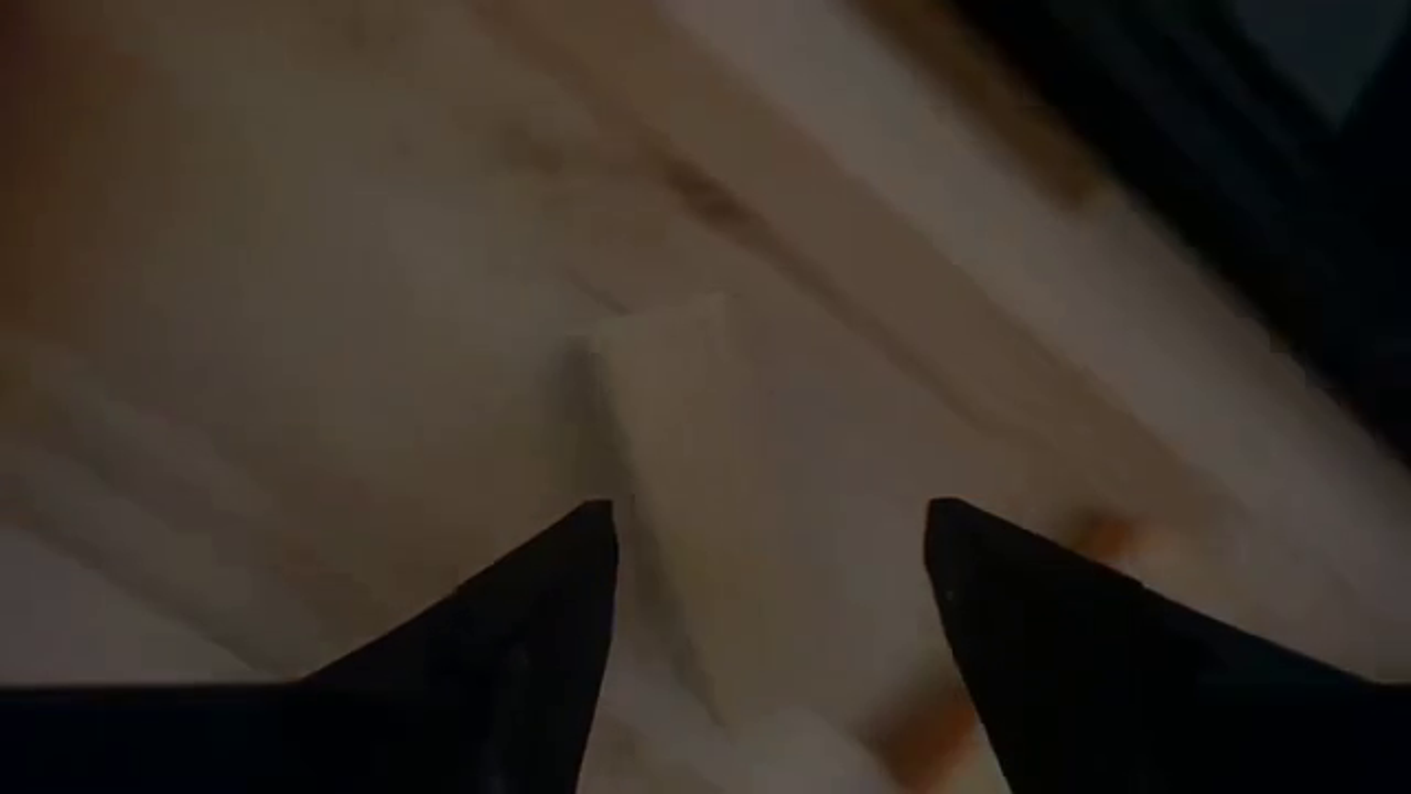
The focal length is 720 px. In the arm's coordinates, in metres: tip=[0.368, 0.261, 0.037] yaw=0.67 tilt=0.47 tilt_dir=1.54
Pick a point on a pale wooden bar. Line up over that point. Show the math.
Pale wooden bar: at (673, 442)
Spot straight below the gripper: (730, 509)
Gap right in the picture ≈ -0.011 m
Gap up in the picture ≈ 0.012 m
Picture right, in the arm's axes = (cos(yaw), sin(yaw)) = (cos(0.67), sin(0.67)) = (0.784, 0.621)
Picture up, in the arm's axes = (-sin(yaw), cos(yaw)) = (-0.621, 0.784)
Move = gap right × picture right + gap up × picture up = -0.011 × (0.784, 0.621) + 0.012 × (-0.621, 0.784) = (-0.016, 0.003) m
Goal = tip + move = (0.368, 0.261) + (-0.016, 0.003) = (0.352, 0.264) m
Length of the move = √((-0.016)² + 0.003²) = 0.016 m
Lined up already (within 0.02 m)? 0.016 < 0.02, so yes
